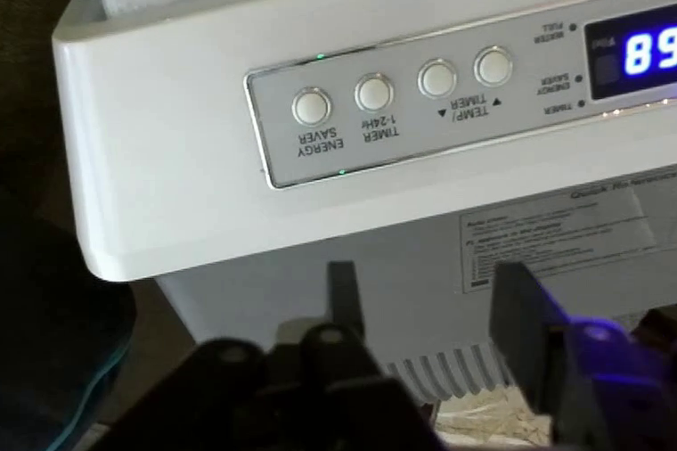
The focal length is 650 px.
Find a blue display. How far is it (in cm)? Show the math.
Position in the image: (640, 40)
Opposite edges: (631, 14), (647, 89)
Apparent size = sqrt((647 - 631)^2 + (89 - 14)^2) = 77 px
Physical size ≈ 3.0 cm
Distance = focal length * physical size / apparent size = 650 * 3.0 / 77 = 25.3 cm
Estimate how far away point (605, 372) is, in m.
0.109
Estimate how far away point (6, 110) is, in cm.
42.7
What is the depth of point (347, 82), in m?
0.258
